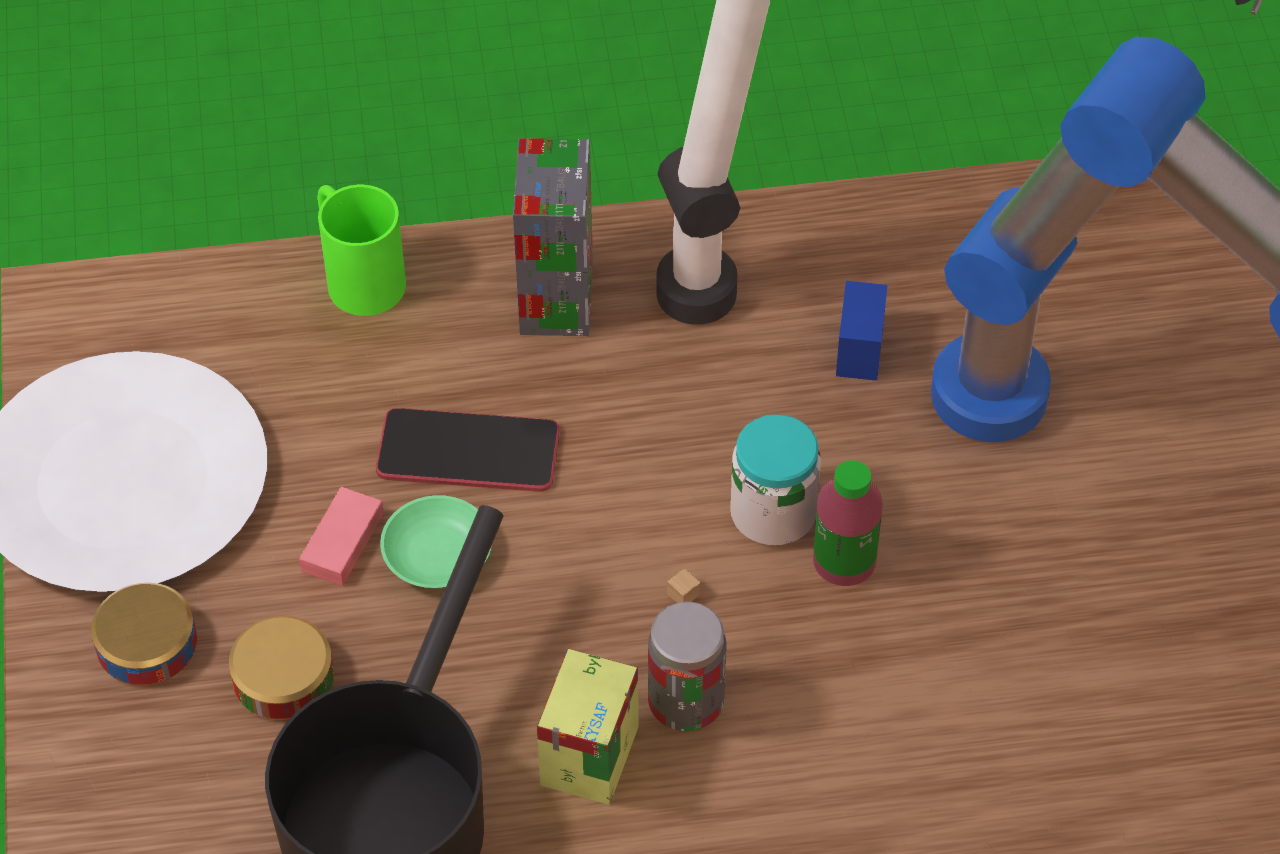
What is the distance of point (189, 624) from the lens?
243.2 centimetres

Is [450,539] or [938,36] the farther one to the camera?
[938,36]

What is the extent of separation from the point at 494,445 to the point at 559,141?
0.28m

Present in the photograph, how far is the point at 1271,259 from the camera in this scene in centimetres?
230.3

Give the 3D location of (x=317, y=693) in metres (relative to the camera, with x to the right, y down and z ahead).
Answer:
(-0.267, 0.221, 2.405)

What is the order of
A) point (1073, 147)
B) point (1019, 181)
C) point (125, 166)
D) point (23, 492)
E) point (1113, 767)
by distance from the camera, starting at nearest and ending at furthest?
1. point (1073, 147)
2. point (1113, 767)
3. point (23, 492)
4. point (1019, 181)
5. point (125, 166)

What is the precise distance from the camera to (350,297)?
2.65 meters

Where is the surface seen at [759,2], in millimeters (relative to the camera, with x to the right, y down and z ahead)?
(97, -346, 2366)

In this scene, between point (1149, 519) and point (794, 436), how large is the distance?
329 mm

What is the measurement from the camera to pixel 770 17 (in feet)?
12.30

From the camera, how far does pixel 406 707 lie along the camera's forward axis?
7.707 ft

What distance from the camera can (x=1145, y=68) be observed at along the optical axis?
2.21m

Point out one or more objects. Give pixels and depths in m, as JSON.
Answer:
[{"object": "mug", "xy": [361, 248], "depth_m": 2.593}, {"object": "bottle", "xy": [847, 526], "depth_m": 2.422}]

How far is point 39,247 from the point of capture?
3523 mm

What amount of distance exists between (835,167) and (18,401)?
1318 millimetres

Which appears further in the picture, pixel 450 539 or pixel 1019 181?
pixel 1019 181

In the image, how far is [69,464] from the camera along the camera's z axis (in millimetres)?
2566

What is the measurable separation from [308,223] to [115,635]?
1.20m
